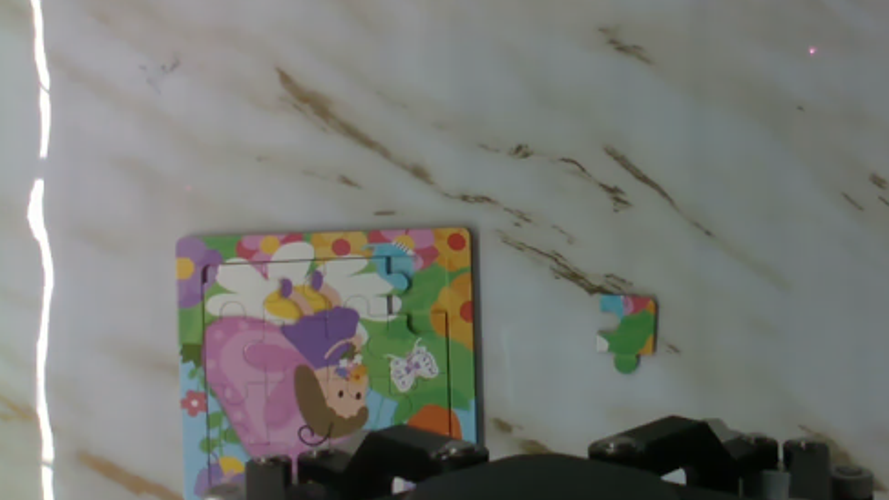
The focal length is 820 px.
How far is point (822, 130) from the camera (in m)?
0.43
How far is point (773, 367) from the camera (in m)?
0.43
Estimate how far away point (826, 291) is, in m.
0.43
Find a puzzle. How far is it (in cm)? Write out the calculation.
Position in the image: (325, 316)
Endpoints: (180, 383), (474, 373)
Span in the image = √((474 − 180)² + (383 − 373)²) = 294 px
True span ≈ 15.0 cm
Depth = focal length × true span ÷ span in the image = 820 × 15.0 ÷ 294 = 41.8 cm
